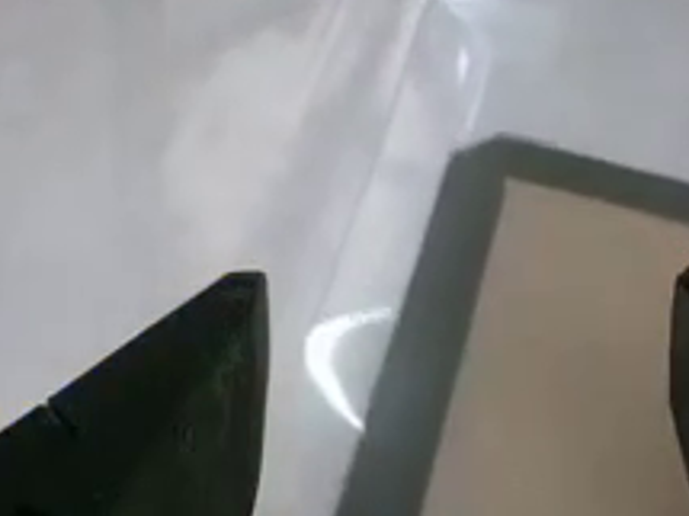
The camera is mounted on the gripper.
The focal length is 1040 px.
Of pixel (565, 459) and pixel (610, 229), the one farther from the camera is pixel (610, 229).
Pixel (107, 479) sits 6.7 centimetres from the camera.
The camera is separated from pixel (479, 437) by 35.2 centimetres.
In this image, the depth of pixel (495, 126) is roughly 46.2 centimetres.
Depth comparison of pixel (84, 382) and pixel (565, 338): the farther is pixel (565, 338).
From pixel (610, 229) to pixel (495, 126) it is 7.3 centimetres.
